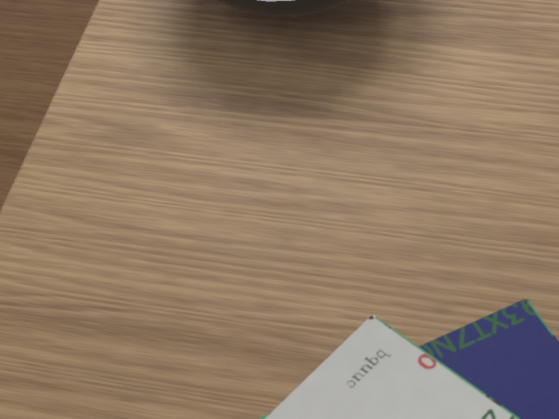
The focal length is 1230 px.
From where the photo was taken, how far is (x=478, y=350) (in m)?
0.326

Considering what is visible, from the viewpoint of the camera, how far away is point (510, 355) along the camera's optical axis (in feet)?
1.062

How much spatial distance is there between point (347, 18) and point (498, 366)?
319 millimetres

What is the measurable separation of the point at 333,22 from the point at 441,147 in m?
0.098

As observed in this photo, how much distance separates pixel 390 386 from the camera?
0.280m

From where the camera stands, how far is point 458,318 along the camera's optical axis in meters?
0.494

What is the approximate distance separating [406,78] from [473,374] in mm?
281

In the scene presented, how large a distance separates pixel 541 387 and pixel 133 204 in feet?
0.881

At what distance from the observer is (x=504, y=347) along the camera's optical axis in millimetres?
325

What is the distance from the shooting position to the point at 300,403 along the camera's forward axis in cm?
27.9

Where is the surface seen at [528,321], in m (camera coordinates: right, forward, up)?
(0.067, 0.330, -0.030)

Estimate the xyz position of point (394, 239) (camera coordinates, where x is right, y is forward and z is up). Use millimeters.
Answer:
(49, 522, -13)

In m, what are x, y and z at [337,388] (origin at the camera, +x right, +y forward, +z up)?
(0.013, 0.281, -0.041)

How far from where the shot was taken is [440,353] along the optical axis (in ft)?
1.069

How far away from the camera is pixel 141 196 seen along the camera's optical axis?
548 mm

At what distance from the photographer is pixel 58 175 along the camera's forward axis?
561 millimetres

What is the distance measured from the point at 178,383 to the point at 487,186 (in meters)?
0.160
